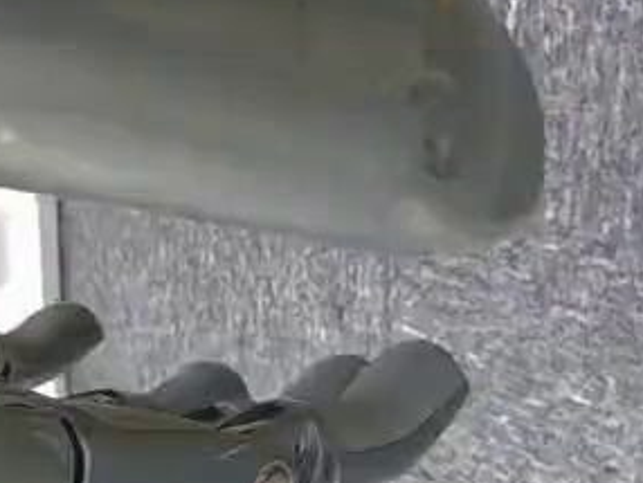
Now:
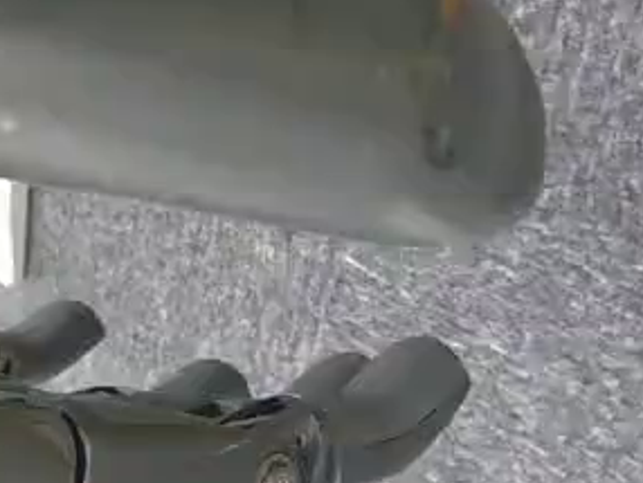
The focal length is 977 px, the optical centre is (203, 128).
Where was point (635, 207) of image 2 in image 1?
out of view
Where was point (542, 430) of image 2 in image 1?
out of view
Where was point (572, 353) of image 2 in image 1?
out of view
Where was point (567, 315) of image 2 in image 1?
out of view
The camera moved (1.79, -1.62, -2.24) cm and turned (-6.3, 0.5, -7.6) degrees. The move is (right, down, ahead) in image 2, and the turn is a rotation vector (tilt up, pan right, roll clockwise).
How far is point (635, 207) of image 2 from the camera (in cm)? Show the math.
In image 1: out of view, so can't triangulate
Estimated depth ≈ 63.7 cm
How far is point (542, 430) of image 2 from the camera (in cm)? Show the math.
In image 1: out of view, so can't triangulate
Estimated depth ≈ 72.6 cm
